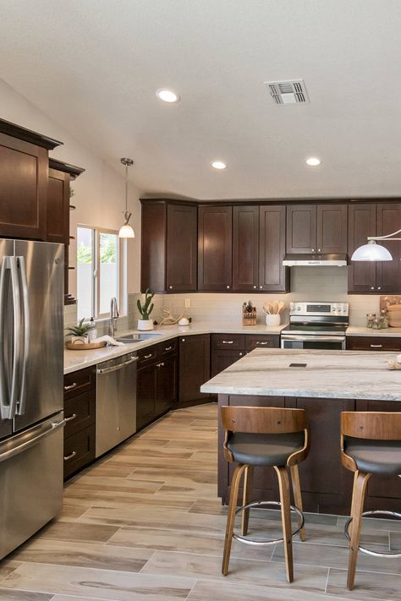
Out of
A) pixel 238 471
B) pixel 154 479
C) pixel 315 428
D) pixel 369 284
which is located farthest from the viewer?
pixel 369 284

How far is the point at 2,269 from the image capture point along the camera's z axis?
3.11 meters

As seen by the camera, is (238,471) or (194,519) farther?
(194,519)

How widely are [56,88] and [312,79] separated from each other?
1971 millimetres

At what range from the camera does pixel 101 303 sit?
6.43m

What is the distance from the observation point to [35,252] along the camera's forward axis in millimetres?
3373

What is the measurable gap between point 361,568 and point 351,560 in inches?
10.0

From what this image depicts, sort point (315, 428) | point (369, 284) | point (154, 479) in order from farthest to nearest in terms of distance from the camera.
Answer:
point (369, 284) > point (154, 479) > point (315, 428)

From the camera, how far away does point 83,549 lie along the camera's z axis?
11.0 ft

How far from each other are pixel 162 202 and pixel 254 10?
390cm

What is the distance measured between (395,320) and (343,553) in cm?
437

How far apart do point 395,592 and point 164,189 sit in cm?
541

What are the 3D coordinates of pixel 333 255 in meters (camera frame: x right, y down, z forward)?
(1.58, -0.53, 7.15)

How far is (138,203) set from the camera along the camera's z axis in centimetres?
732

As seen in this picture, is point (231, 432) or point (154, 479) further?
point (154, 479)

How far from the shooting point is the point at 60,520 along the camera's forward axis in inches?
148

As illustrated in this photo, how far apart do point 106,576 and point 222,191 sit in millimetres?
5060

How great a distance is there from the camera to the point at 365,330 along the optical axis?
22.8 feet

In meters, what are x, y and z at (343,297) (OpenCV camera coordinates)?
(1.80, -0.03, 7.57)

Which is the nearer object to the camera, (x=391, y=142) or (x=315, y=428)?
(x=315, y=428)

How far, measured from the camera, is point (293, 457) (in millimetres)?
3072

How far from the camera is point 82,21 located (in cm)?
377

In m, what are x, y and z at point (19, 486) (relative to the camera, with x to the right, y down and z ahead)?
(-1.00, 1.03, 3.32)
